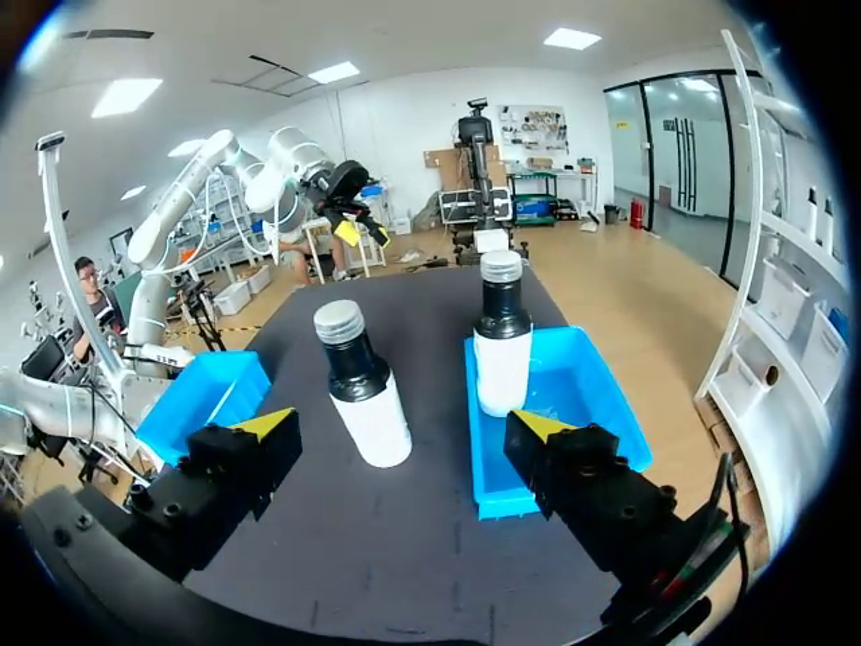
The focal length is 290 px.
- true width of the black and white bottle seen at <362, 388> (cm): 6.0
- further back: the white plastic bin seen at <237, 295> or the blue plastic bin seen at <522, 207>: blue plastic bin
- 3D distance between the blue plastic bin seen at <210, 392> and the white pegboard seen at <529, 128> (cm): 465.5
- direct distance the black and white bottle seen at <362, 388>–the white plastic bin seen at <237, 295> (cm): 317.0
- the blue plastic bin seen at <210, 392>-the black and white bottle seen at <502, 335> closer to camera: black and white bottle
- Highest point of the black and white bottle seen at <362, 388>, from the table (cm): 19.6
